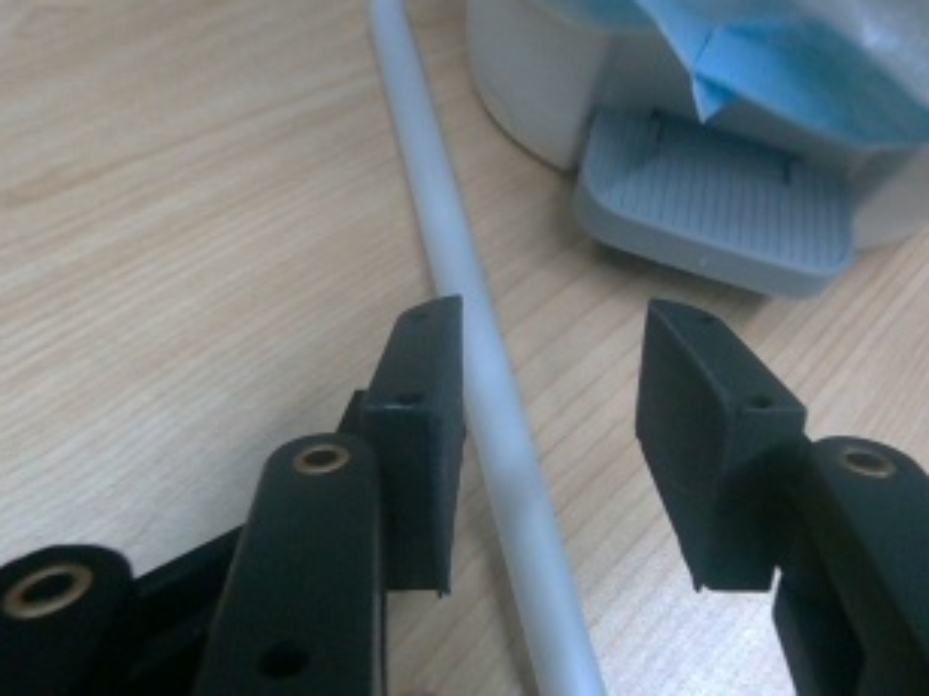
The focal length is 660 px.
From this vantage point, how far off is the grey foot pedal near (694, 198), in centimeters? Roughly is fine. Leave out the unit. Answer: 16
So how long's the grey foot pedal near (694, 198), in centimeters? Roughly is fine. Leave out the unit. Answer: 7
